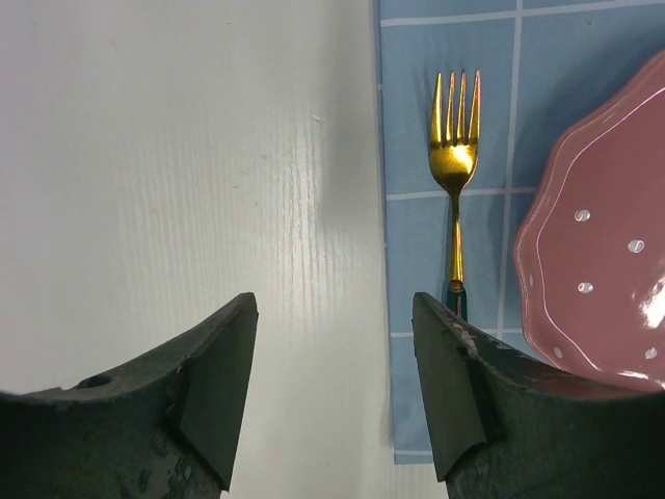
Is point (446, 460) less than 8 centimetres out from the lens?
No.
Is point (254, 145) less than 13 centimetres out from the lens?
No.
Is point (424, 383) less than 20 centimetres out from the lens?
Yes.
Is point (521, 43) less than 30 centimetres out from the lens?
Yes.
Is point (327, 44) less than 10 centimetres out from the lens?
No.
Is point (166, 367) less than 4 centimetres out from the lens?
No.
